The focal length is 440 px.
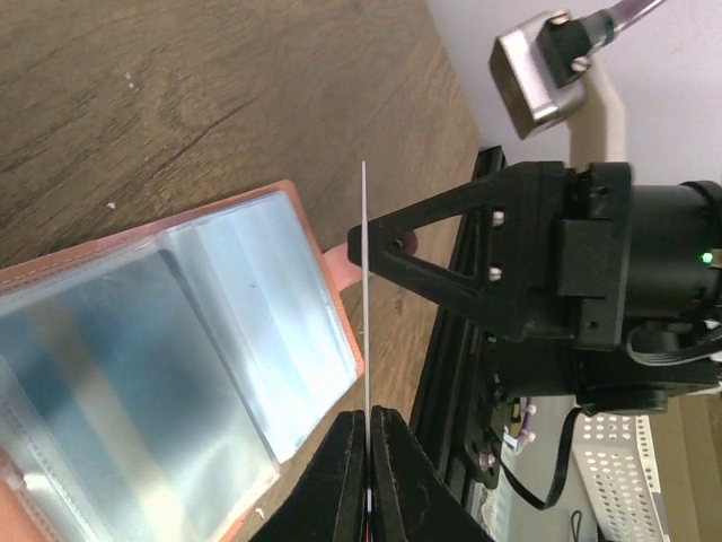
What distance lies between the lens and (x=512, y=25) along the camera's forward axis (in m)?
0.472

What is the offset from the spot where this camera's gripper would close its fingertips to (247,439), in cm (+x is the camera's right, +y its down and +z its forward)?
(-4.3, 2.4, 6.1)

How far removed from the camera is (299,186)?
0.222 m

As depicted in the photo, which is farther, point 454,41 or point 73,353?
point 454,41

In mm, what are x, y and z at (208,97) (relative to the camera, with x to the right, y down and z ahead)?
(-65, -73, 182)

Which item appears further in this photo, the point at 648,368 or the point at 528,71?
the point at 648,368

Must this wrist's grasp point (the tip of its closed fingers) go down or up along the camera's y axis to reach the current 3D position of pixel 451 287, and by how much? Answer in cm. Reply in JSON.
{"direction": "up", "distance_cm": 3.0}

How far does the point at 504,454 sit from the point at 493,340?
103mm

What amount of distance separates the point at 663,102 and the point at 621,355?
34.8cm

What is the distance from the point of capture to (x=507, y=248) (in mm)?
164

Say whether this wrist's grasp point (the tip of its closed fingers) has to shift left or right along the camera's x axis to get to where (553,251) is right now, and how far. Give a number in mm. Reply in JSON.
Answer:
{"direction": "right", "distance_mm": 66}

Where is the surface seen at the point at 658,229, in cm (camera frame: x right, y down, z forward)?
(11.1, -1.7, 16.6)

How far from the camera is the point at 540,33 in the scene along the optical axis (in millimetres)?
166

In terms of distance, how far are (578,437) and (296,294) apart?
552 millimetres

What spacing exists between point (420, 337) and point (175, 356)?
0.192 metres

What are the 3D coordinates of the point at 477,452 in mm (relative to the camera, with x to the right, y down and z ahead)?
(81, 128, 318)

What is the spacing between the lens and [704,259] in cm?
16.4

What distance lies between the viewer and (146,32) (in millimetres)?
163

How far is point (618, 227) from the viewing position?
0.146 metres

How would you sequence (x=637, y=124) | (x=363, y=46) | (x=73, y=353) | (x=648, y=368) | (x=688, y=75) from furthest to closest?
(x=637, y=124) → (x=688, y=75) → (x=363, y=46) → (x=648, y=368) → (x=73, y=353)

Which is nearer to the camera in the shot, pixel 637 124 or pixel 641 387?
pixel 641 387

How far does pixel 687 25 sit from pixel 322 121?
1.367 ft

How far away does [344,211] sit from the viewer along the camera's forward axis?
25.3 cm

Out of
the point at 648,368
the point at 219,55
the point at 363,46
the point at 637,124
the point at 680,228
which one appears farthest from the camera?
the point at 637,124

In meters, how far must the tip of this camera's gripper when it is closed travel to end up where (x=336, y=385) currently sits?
0.114

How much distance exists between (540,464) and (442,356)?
0.254m

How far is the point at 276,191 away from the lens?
0.204 m
